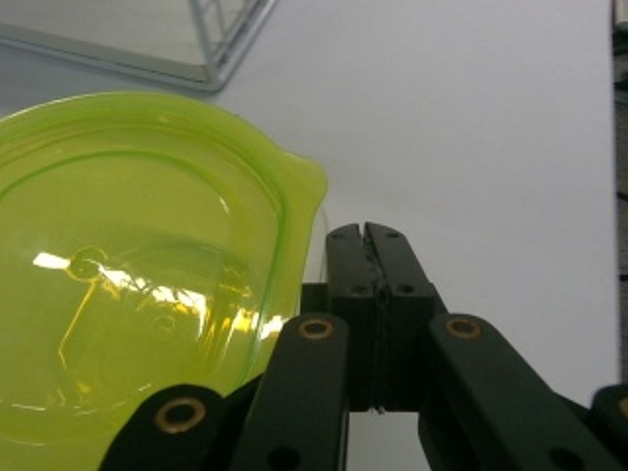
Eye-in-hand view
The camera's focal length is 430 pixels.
Report the depth value at the surface at [395, 171]. Use m.
0.187 m.
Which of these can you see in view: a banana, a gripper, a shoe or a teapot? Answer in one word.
Gripper
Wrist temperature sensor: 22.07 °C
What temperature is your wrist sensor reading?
22.07 °C
From this vantage point, how far off is the surface at [389, 79] in m?
0.214 m.
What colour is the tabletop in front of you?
The tabletop is white.
Quick one: the surface at [4, 348] nearer the lens than the surface at [104, 154]?
Yep.
I want to know how far the lid at [106, 285] is from the camera. Use m.
0.155 m.
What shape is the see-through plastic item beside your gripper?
It is round, with a small tab sticking out from its rim.
